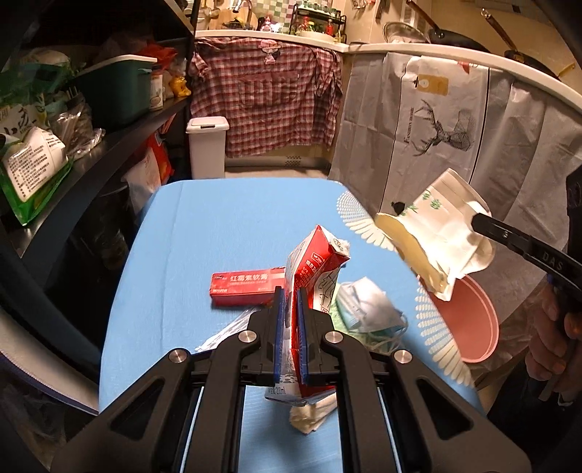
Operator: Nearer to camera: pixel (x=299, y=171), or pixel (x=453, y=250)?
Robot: pixel (x=453, y=250)
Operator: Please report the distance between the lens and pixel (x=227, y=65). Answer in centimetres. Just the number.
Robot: 83.4
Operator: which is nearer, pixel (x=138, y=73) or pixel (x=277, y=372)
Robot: pixel (x=277, y=372)
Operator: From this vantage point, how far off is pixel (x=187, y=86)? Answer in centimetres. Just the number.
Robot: 84.0
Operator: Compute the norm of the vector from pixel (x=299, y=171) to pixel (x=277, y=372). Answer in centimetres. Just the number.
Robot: 139.5
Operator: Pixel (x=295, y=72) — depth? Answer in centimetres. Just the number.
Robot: 94.8
